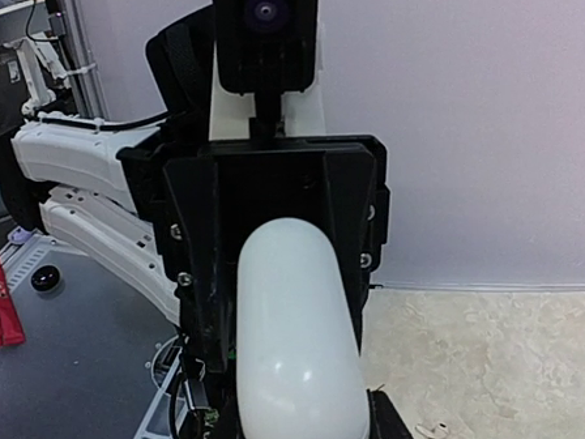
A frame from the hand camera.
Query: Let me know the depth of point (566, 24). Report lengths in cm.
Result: 37.1 cm
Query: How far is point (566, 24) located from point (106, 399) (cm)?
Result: 64.9 cm
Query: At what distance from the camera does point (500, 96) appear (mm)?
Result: 435 mm
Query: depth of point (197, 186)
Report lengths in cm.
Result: 15.2 cm
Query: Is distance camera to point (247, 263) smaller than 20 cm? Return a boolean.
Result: True
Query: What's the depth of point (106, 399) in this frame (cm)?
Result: 45.6 cm
